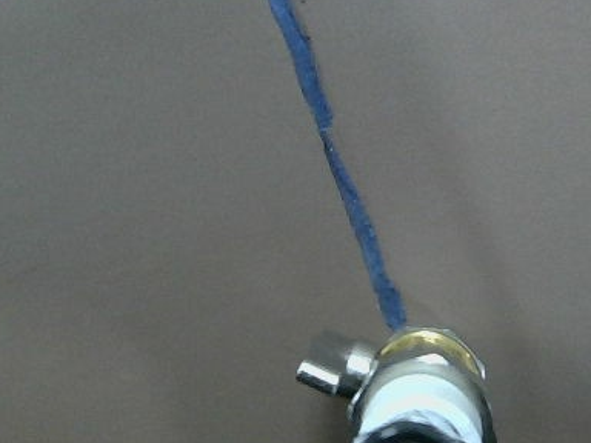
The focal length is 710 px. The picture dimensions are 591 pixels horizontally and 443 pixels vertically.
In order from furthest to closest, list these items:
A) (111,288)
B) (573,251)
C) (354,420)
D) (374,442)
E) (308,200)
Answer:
1. (111,288)
2. (308,200)
3. (573,251)
4. (354,420)
5. (374,442)

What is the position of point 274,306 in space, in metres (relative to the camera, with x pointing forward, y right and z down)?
(0.286, -0.008, 0.034)

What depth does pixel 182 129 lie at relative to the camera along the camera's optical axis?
11.40 inches

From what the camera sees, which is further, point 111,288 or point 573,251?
point 111,288

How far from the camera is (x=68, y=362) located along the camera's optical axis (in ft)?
1.01

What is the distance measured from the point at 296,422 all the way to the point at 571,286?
0.395 ft

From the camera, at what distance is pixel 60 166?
0.30m

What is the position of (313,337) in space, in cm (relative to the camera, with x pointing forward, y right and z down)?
(28.4, 0.7, 4.6)

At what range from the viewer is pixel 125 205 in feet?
0.97

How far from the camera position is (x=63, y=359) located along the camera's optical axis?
1.009 ft

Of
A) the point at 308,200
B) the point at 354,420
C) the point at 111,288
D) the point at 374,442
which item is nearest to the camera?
the point at 374,442

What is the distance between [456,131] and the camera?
266 mm

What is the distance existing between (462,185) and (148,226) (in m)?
0.13

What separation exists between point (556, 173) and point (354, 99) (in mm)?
81

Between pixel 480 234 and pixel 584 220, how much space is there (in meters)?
0.04

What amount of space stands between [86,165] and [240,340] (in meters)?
0.10

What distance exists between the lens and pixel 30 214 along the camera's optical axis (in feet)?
1.00

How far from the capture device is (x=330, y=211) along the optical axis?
279mm

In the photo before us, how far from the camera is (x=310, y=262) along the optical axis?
28.2 cm

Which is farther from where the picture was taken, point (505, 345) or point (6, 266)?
point (6, 266)

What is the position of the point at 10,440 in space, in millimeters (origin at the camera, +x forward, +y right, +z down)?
(315, -122, 94)

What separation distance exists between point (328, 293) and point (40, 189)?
0.420ft

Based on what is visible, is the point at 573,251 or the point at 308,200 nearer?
the point at 573,251
